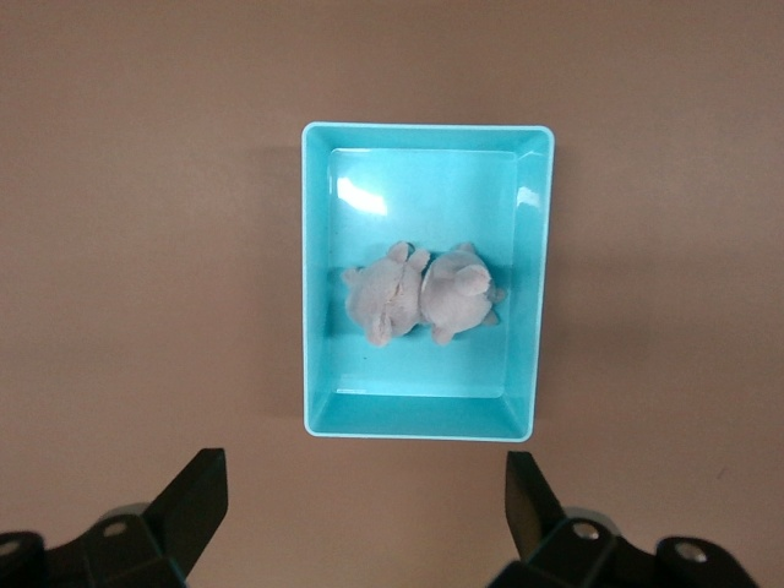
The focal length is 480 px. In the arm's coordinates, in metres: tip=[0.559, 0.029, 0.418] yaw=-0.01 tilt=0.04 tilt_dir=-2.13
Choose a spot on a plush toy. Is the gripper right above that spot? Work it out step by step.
Plush toy: pixel (382, 303)
Spot straight below the gripper: (394, 315)
Offset right in the picture ≈ -0.011 m
Offset up in the picture ≈ 0.014 m
Picture right, in the arm's axes = (cos(yaw), sin(yaw)) = (cos(-0.01), sin(-0.01)) = (1.000, -0.010)
Picture up, in the arm's axes = (-sin(yaw), cos(yaw)) = (0.010, 1.000)
Move = offset right * picture right + offset up * picture up = -0.011 * (1.000, -0.010) + 0.014 * (0.010, 1.000) = (-0.011, 0.014) m
Target = tip + move = (0.559, 0.029) + (-0.011, 0.014) = (0.548, 0.043) m
Length of the move = sqrt((-0.011)^2 + 0.014^2) = 0.018 m
Lined up (within 0.02 m)? 0.018 < 0.02, so yes
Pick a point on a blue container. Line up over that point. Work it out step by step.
Blue container: pixel (429, 186)
Spot straight below the gripper: (394, 315)
Offset right in the picture ≈ 0.044 m
Offset up in the picture ≈ 0.142 m
Picture right, in the arm's axes = (cos(yaw), sin(yaw)) = (cos(-0.01), sin(-0.01)) = (1.000, -0.010)
Picture up, in the arm's axes = (-sin(yaw), cos(yaw)) = (0.010, 1.000)
Move = offset right * picture right + offset up * picture up = 0.044 * (1.000, -0.010) + 0.142 * (0.010, 1.000) = (0.045, 0.142) m
Target = tip + move = (0.559, 0.029) + (0.045, 0.142) = (0.604, 0.171) m
Length of the move = sqrt(0.045^2 + 0.142^2) = 0.149 m
Lined up already (within 0.02 m)? 0.149 >= 0.02, so no
